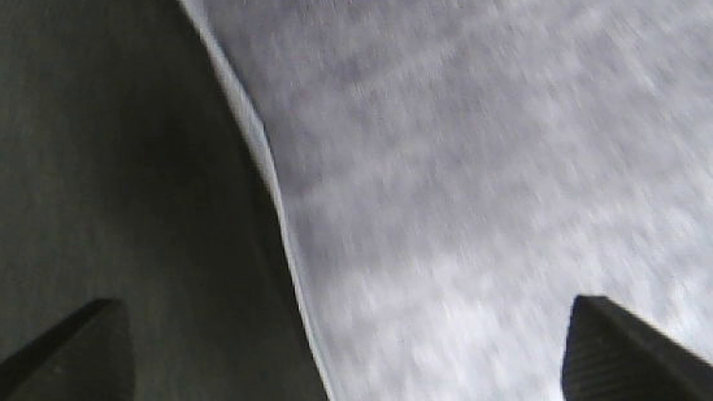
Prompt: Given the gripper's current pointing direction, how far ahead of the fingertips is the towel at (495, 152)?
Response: 126 millimetres.

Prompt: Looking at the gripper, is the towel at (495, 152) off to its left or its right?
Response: Right.

